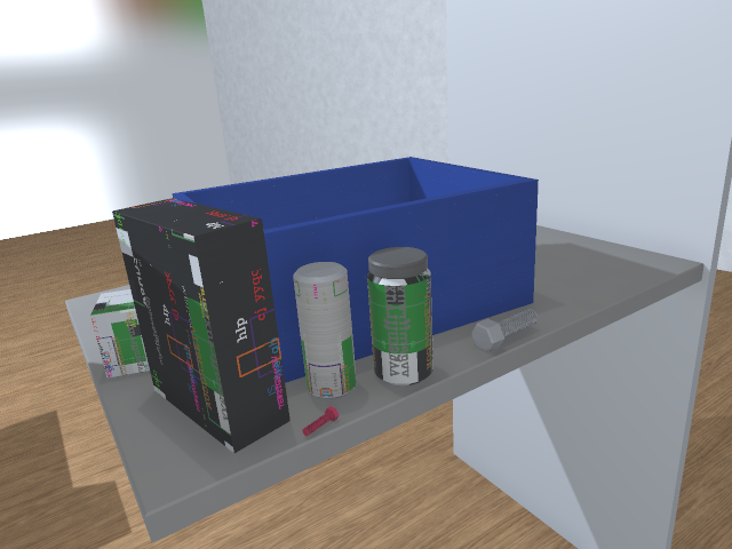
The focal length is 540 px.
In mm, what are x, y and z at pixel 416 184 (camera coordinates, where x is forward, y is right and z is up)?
(915, 86, 151)

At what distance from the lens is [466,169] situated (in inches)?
31.06

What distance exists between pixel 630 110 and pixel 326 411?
0.704 meters

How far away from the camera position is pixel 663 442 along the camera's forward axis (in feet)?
3.196

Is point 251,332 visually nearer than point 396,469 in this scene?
Yes

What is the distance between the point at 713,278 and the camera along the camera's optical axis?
845mm

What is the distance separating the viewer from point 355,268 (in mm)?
596

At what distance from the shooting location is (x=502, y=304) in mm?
718

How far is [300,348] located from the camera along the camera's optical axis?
1.940 ft

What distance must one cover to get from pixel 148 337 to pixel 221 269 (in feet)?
0.583

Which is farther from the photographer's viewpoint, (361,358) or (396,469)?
(396,469)

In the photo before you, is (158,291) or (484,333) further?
(484,333)

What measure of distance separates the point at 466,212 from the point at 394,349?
199mm

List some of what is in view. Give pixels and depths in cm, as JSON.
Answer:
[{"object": "jar", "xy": [400, 315], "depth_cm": 53.8}, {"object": "bolt", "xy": [495, 332], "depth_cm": 61.9}, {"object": "can", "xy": [325, 328], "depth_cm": 52.6}]

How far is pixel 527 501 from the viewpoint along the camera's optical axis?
4.369ft

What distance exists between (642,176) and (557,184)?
168 millimetres

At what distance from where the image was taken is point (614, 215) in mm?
945

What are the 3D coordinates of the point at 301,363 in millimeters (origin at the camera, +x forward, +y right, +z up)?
(597, -71, -97)
